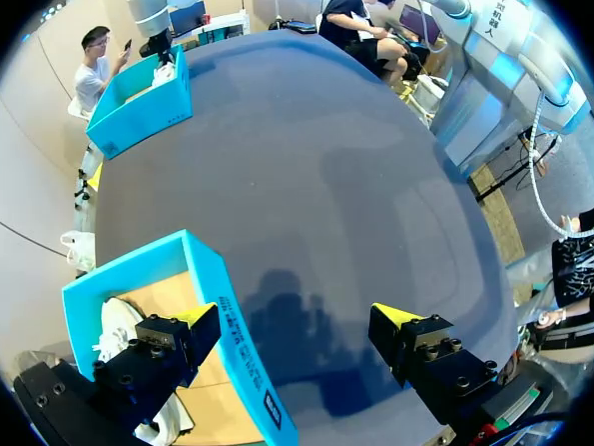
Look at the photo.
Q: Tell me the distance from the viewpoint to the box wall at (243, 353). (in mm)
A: 229 mm
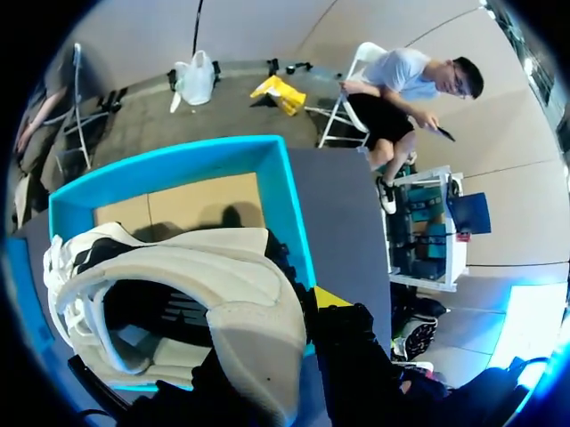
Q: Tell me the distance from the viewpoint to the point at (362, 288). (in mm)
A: 440 mm
